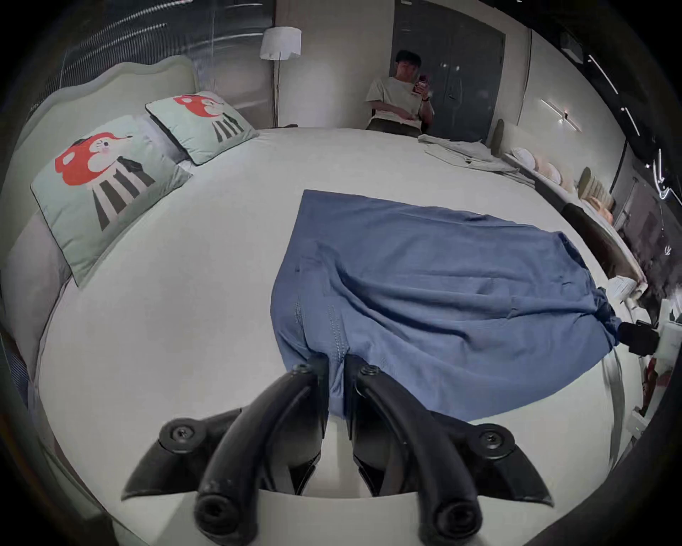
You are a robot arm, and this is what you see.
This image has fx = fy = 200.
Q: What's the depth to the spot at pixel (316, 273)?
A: 20.7 centimetres
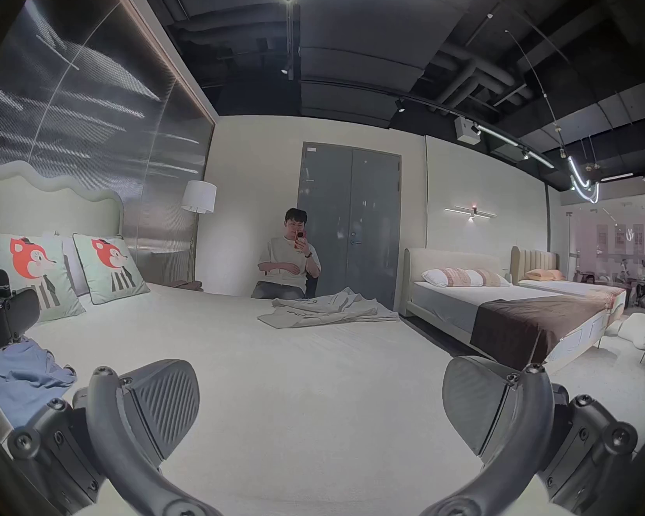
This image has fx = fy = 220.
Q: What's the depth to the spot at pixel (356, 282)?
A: 294.1 centimetres
